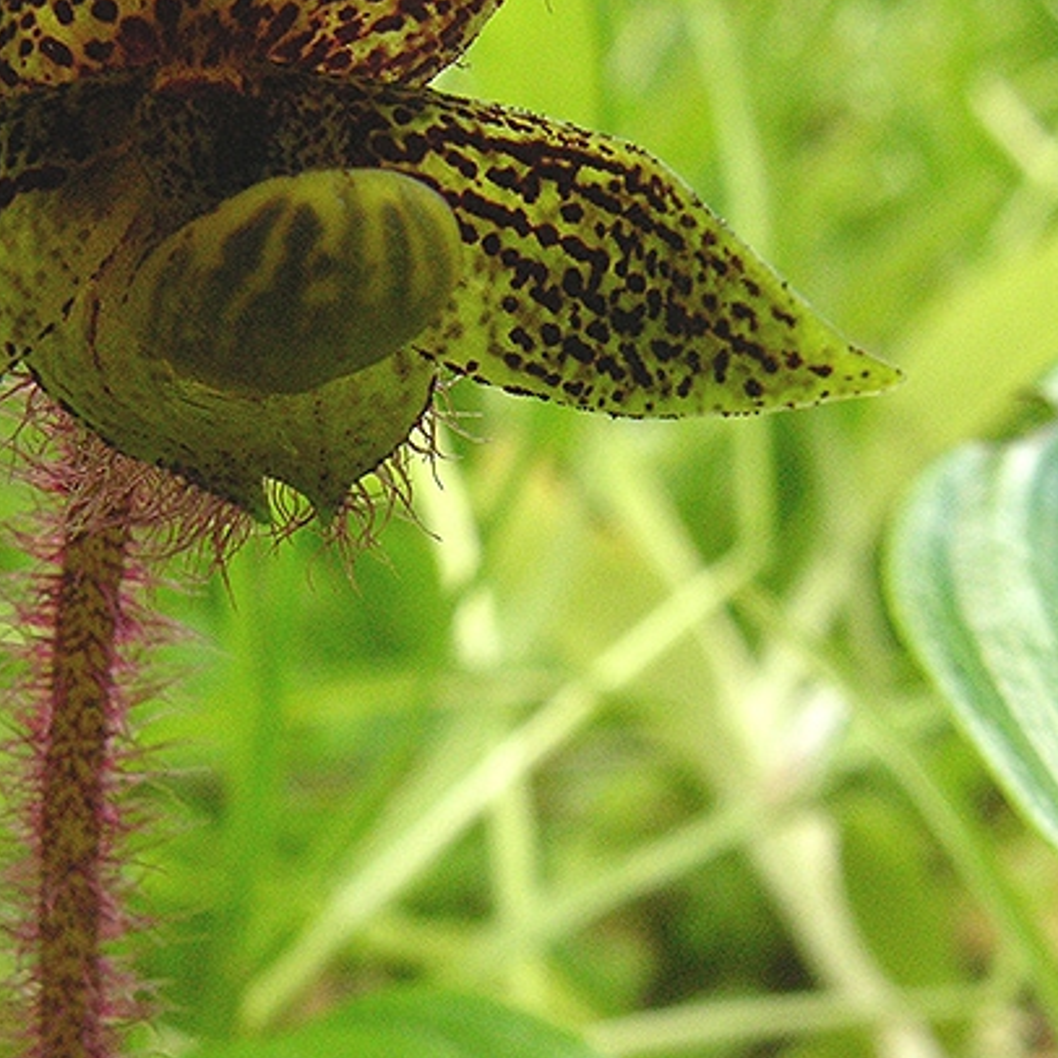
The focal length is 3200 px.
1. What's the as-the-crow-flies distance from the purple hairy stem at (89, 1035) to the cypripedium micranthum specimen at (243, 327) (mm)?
Approximately 23 mm
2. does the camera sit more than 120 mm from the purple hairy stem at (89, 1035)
No
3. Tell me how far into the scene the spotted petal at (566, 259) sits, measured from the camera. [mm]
Approximately 96 mm
